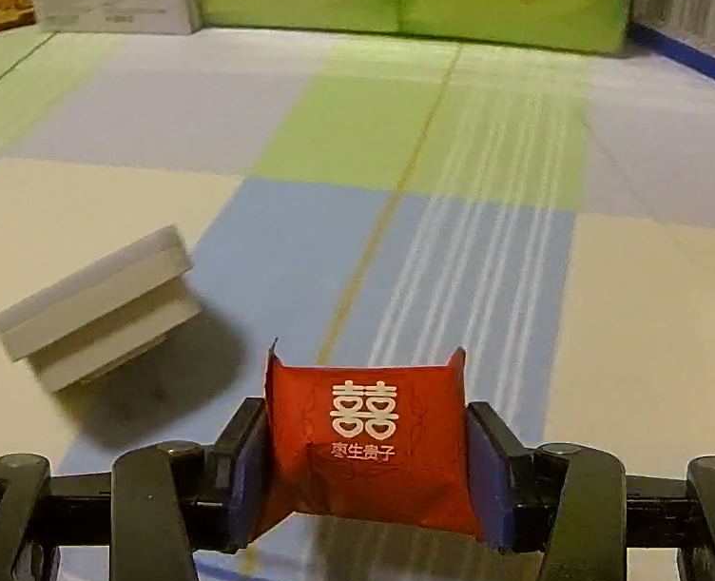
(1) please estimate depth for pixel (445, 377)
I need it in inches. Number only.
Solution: 5.6
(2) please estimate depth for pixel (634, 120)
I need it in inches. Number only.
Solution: 13.1
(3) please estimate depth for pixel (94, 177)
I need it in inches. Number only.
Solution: 12.9
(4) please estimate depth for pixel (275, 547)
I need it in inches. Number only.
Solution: 7.6
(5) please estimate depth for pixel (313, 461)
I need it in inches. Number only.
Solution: 5.2
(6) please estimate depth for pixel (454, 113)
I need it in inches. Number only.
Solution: 13.6
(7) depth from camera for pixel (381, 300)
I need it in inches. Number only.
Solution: 10.2
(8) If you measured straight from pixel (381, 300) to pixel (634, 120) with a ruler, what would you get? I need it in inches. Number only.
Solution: 6.9
